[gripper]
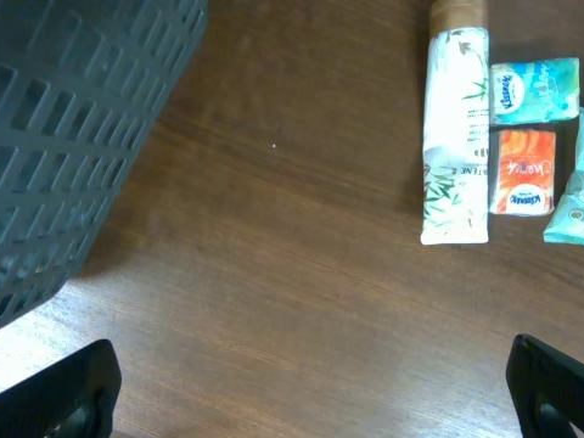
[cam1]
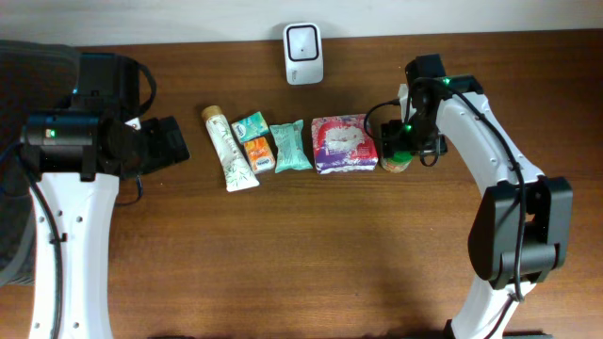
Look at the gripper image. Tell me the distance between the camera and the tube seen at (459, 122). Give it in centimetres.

approx. 32.5 cm

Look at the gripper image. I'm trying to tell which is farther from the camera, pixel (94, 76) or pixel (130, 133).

pixel (130, 133)

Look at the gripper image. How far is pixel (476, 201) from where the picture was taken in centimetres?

approx. 33.2 cm

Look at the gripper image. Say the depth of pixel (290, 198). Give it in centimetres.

approx. 38.2 cm

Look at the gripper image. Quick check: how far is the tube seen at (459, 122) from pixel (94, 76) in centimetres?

approx. 27.2 cm

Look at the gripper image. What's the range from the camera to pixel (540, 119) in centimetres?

approx. 33.3 cm

